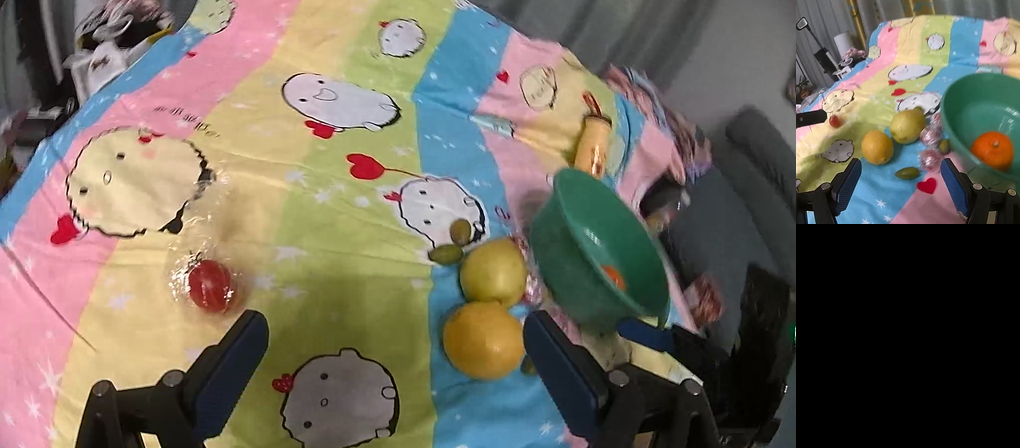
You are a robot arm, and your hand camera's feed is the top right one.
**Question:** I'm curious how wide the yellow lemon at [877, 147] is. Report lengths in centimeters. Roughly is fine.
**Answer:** approx. 5 centimeters

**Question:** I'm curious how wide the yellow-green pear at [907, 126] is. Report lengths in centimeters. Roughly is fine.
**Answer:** approx. 6 centimeters

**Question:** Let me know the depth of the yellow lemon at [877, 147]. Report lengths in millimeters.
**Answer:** approx. 190 millimeters

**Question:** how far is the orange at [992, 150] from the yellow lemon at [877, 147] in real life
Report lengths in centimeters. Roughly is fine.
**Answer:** approx. 16 centimeters

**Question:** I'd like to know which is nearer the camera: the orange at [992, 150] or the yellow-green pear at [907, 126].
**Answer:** the orange

